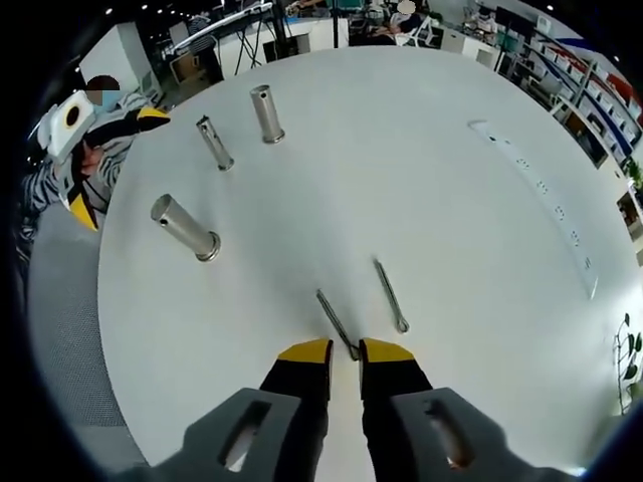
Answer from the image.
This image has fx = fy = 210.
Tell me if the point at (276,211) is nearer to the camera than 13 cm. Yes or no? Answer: No
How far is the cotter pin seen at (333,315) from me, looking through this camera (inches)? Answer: 5.4 in
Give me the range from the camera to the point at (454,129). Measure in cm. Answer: 22.0 cm
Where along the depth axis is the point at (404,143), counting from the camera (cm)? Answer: 20.5 cm
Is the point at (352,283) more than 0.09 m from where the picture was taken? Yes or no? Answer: Yes
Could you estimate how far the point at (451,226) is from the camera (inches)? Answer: 6.3 in
